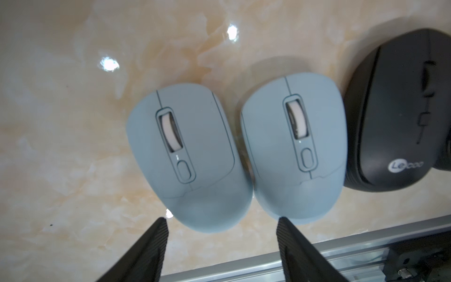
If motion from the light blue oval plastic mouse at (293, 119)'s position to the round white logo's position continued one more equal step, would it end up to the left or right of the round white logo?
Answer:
right
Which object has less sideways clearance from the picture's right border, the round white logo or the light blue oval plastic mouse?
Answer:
the round white logo
